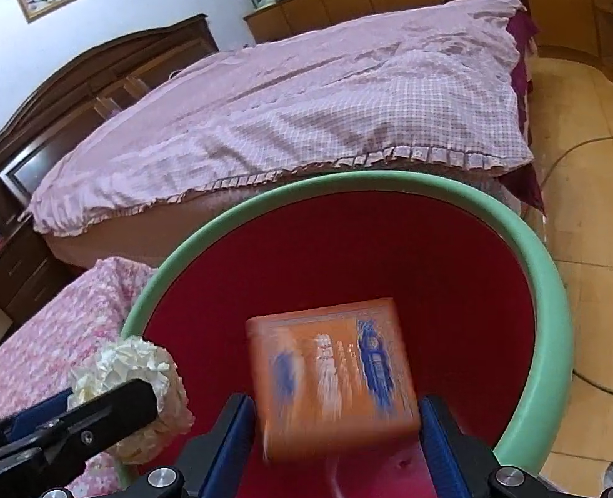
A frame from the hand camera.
Prompt: Need depth of pixel column 215, row 36 from the camera. (Unit: meters) Leave out the unit.
Response: 2.79

Prompt: Check if pixel column 550, row 61 is closer to camera than pixel column 600, row 388. Return a boolean.
Response: false

Prompt: Let me know how far beyond pixel column 393, row 139 pixel column 25, row 189 sits along the viewing direction. (Unit: meters) Leave out the unit.
Response: 1.13

Prompt: Pick the nearer of pixel column 547, row 37 and pixel column 602, row 342.
Response: pixel column 602, row 342

Prompt: Kindly provide the distance between pixel column 602, row 342 and pixel column 547, row 37. (Unit: meters) Leave out the unit.
Response: 2.24

Prompt: Judging from the image, how far is pixel column 215, row 36 from pixel column 25, row 189? (Unit: meters) Leave out the unit.
Response: 1.94

